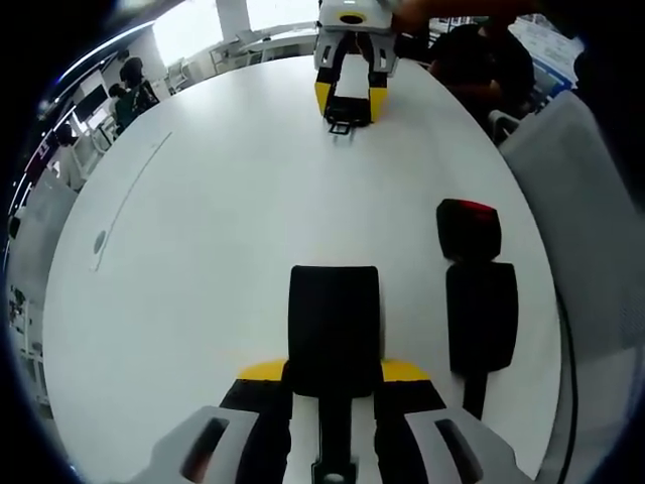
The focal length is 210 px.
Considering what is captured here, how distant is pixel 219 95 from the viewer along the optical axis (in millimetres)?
325

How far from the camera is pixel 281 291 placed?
149mm

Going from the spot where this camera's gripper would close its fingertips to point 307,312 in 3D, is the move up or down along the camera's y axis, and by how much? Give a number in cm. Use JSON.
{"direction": "up", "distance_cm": 3.1}

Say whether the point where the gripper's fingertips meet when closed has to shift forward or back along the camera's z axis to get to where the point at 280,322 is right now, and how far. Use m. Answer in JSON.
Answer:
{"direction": "forward", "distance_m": 0.024}

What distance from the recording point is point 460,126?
0.775ft

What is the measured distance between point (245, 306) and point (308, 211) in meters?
0.092

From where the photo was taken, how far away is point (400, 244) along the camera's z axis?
0.160 m

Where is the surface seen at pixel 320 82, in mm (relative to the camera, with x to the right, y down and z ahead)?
(-14, -212, 195)

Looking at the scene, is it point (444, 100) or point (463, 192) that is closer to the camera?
point (463, 192)

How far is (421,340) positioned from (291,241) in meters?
0.121

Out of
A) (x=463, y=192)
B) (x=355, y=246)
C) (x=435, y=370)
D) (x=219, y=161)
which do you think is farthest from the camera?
(x=219, y=161)

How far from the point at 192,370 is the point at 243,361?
0.049m

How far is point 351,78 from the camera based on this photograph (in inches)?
12.10

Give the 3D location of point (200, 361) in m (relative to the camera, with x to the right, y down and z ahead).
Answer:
(-0.102, 0.080, 0.127)

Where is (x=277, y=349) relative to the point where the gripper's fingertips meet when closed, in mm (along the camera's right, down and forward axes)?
(-40, 4, 17)

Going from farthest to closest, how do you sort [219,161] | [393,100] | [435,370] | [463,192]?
1. [393,100]
2. [219,161]
3. [463,192]
4. [435,370]

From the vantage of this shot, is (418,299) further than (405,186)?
No

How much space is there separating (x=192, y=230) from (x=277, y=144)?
133 mm

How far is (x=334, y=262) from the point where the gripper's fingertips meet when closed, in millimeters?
68

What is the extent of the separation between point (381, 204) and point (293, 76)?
0.394 meters

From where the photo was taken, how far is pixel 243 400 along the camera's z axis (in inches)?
2.43

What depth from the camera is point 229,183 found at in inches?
7.70

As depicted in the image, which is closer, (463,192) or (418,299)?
(418,299)

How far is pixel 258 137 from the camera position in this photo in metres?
0.226

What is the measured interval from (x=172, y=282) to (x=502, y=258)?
303mm

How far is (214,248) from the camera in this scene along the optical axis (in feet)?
0.542

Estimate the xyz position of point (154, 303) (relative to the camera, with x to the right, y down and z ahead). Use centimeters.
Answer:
(-16.7, 4.3, 14.6)
